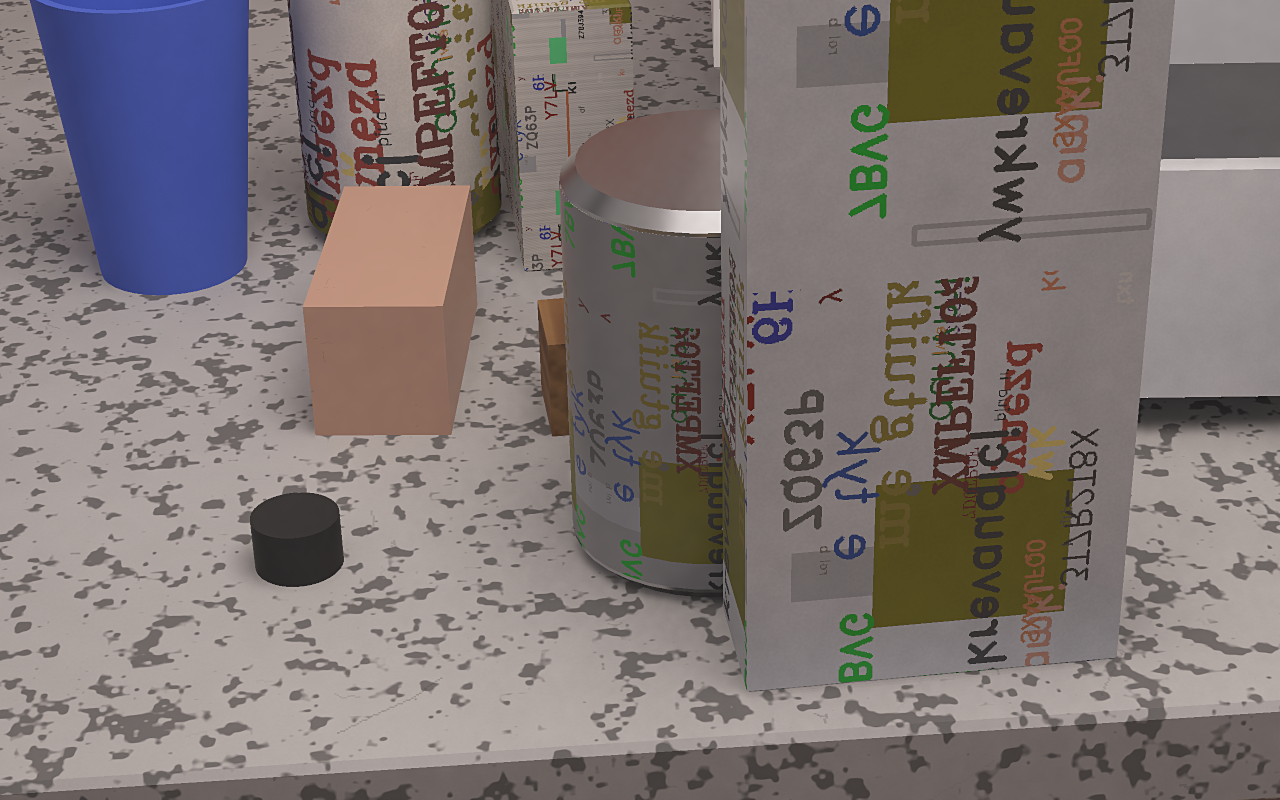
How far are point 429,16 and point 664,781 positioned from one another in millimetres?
303

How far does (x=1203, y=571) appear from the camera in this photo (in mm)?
629

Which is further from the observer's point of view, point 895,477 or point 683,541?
point 683,541

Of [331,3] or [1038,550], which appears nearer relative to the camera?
[1038,550]

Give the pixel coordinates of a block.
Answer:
(392, 311)

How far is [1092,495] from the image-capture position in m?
0.570

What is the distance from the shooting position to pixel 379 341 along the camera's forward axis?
689mm

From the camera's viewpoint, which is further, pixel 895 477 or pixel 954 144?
pixel 895 477

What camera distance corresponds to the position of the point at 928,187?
527 millimetres

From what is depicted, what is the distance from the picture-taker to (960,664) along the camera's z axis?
589 mm

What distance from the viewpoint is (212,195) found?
2.555 ft

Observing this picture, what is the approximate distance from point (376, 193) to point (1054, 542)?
27.6cm

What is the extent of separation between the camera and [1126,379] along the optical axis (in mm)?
556

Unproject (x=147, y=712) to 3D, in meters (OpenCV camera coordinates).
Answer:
(-0.121, 0.076, 0.584)

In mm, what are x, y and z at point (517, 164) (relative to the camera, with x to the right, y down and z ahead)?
(-41, -78, 790)

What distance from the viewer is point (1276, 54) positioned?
2.089 feet

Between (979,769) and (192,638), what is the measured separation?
0.202 meters

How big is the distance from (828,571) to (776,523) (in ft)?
0.064
